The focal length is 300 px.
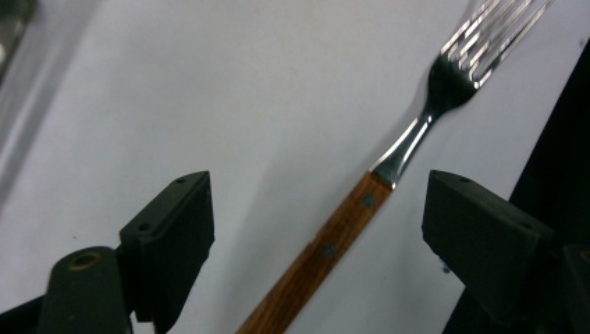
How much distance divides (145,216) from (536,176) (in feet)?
0.540

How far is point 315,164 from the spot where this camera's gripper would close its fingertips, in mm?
27

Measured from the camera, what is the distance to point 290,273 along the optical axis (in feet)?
0.455

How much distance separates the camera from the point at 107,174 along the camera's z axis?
5.56 inches

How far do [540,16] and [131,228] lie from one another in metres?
0.185

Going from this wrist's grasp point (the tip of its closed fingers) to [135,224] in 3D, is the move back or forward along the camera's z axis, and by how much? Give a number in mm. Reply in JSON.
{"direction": "back", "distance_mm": 46}

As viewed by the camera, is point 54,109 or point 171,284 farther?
point 54,109

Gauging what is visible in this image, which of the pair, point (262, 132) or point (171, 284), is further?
point (262, 132)

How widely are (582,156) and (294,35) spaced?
0.146 metres

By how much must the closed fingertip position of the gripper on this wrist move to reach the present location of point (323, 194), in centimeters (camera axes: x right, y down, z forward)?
(0.4, 0.5, 2.6)

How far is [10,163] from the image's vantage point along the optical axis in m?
0.142

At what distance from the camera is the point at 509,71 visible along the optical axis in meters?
0.138

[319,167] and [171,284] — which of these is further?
[319,167]

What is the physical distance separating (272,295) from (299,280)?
0.048ft

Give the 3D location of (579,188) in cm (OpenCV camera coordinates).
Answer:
(13.4, 1.0, 14.1)

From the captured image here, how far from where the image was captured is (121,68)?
0.465 ft

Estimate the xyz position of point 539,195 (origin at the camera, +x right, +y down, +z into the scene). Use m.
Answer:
(0.116, 0.013, 0.142)

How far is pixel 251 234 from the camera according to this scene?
13.9cm

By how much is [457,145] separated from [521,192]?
3.8cm

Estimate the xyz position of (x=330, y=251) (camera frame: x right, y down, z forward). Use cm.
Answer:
(1.6, 3.8, 13.9)

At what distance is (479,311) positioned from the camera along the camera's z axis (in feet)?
0.450

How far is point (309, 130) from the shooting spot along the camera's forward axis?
14.0cm

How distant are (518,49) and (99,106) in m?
0.197

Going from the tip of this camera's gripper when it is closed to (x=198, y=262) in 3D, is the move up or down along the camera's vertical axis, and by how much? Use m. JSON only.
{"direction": "down", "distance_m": 0.020}

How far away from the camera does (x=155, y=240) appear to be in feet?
0.209
